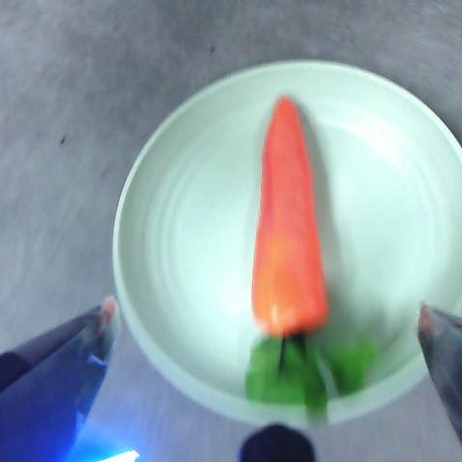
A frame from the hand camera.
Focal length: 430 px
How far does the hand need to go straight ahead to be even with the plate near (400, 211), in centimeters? Around 11 cm.
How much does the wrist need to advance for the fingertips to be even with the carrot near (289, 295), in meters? Around 0.07 m.
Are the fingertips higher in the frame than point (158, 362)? Yes.
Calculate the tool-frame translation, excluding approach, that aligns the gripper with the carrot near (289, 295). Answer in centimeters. 1 cm to the right / 3 cm down.
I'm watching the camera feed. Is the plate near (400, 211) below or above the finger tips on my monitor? Above.
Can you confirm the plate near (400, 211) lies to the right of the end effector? Yes.
